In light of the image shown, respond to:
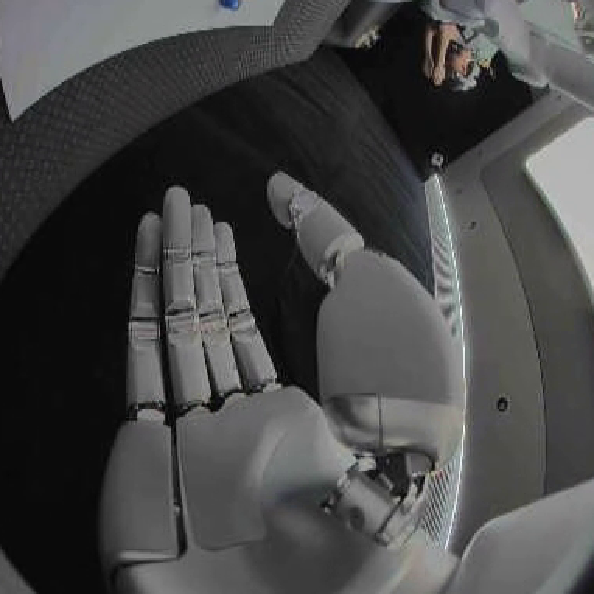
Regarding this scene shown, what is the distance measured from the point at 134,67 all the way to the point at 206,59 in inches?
4.97

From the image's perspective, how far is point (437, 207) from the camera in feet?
7.43

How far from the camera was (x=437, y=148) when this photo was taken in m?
2.26

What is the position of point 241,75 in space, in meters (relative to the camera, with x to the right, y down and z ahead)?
(-0.107, -0.357, 0.316)

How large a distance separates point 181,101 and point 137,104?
0.09 m

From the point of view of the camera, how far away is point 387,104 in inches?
83.35

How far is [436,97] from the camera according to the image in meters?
1.89

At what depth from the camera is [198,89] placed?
23.4 cm

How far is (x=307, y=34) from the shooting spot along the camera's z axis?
390 millimetres

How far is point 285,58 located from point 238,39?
0.936 ft

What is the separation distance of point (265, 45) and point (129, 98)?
30.4cm

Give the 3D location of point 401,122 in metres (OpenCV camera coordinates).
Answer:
(1.444, -1.811, 2.201)

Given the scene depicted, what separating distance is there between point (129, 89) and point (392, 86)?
303.7cm

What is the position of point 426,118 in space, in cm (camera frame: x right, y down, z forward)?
(179.1, -183.5, 209.1)

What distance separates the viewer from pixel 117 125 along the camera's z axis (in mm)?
143

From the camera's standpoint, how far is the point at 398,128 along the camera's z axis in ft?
7.40

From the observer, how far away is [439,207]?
224.7 cm
